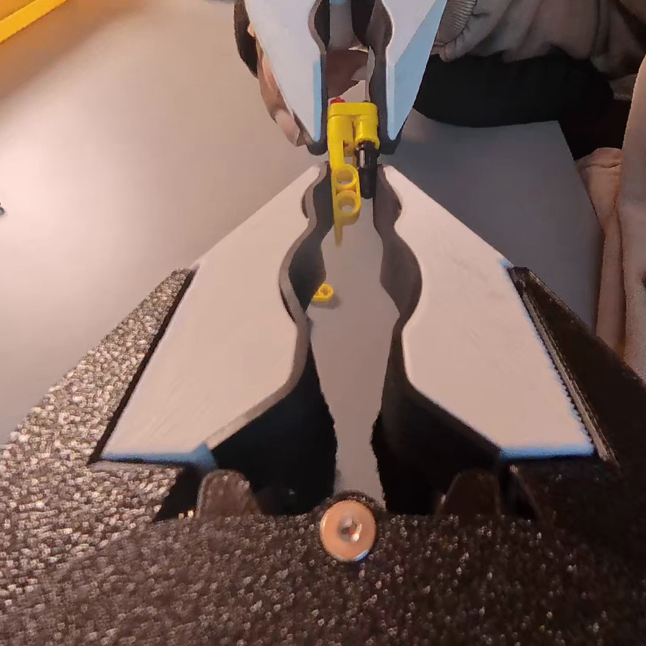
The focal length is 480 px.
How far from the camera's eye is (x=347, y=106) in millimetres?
129

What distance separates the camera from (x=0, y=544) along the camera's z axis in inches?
2.51

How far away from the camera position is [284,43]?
132 mm

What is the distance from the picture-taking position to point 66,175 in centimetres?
26.2

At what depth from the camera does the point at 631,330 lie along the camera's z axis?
0.716 feet

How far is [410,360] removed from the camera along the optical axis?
3.10 inches

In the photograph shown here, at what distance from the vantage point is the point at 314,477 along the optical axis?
19.6cm

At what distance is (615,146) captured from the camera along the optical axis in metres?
0.327

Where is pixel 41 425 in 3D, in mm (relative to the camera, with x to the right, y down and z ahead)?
(-39, 13, 75)

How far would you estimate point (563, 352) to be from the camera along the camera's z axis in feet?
0.256
